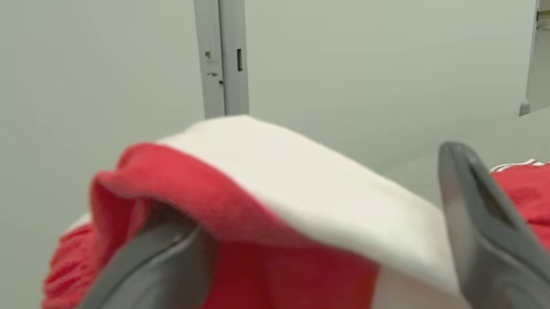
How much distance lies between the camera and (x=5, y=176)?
2.181 ft

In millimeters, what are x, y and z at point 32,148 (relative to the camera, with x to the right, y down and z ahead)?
(-300, -8, 675)

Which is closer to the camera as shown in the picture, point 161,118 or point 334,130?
point 161,118

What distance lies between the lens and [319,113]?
95.5 cm

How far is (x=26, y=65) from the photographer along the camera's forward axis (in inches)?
25.39

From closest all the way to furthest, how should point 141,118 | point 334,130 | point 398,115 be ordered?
point 141,118 → point 334,130 → point 398,115

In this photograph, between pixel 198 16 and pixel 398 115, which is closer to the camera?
pixel 198 16

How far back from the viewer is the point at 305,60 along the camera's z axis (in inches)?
35.69

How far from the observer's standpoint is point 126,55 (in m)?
0.716

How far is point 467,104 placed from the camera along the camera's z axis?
125.7 cm

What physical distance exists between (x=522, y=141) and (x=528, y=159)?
0.254 ft

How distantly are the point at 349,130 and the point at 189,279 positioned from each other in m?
0.952

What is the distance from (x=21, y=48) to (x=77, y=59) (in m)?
0.065

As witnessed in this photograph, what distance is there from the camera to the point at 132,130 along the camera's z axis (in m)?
0.747

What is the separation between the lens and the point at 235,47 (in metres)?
0.818

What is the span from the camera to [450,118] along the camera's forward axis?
4.016 feet

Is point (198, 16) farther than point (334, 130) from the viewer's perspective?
No

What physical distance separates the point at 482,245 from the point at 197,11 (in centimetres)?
73.7

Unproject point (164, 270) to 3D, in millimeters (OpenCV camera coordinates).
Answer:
(-16, 17, 78)

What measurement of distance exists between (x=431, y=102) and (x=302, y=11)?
44.2 cm

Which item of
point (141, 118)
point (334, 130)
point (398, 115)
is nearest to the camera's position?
point (141, 118)

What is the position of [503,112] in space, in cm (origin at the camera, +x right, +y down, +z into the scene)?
(62.2, -11.4, 137.0)

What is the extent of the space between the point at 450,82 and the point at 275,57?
0.519 meters
